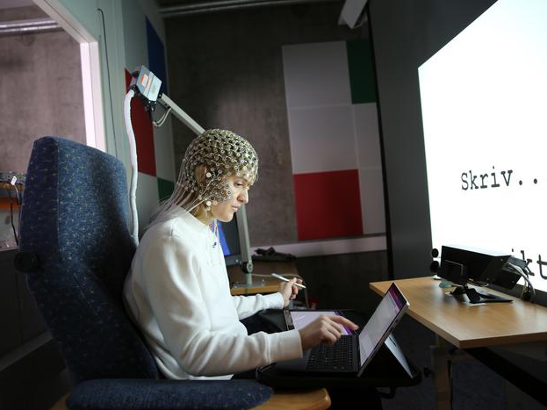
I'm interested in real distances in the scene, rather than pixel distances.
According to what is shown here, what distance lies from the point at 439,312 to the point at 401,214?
157 centimetres

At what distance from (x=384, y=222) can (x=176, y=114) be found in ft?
9.10

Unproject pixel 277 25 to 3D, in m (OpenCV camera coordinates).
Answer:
(0.04, -1.85, 3.90)

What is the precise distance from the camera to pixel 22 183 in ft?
4.95

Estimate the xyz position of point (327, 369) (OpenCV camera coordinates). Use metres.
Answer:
(0.14, 0.42, 0.97)

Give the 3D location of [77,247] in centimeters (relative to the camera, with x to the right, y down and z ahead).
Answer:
(-45, 10, 86)

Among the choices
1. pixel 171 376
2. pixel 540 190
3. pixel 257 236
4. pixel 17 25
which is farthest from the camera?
pixel 257 236

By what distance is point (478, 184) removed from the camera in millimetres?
1788

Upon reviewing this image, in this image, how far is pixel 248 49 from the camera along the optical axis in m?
3.88

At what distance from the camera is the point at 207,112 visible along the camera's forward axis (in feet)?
12.6

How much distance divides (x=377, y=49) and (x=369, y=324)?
252cm

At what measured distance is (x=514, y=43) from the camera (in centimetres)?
151

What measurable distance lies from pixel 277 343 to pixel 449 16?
76.1 inches

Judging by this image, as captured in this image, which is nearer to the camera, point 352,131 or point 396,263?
point 396,263

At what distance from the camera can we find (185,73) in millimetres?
3856

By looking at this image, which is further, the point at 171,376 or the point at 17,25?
the point at 17,25

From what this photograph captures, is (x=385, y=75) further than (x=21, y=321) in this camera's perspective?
Yes

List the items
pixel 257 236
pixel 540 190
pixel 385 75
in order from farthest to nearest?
1. pixel 257 236
2. pixel 385 75
3. pixel 540 190

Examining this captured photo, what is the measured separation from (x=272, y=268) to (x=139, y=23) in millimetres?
2249

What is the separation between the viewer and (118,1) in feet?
8.06

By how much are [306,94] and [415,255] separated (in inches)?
79.6

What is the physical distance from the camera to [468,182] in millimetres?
1876

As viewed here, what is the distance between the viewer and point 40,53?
2346 mm
